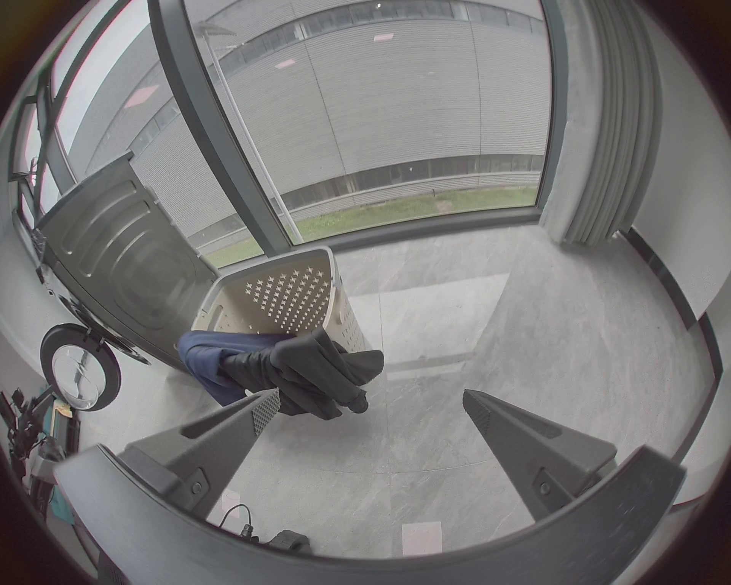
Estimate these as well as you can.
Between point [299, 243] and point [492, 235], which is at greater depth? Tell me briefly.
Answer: Probably point [299, 243].
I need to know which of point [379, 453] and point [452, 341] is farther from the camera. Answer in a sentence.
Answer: My answer is point [452, 341].
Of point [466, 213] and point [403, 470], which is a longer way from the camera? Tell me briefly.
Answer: Looks like point [466, 213].
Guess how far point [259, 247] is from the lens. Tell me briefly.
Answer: About 40.9 inches from the camera.
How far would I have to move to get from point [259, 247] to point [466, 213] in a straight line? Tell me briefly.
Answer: 45.5 inches or so.
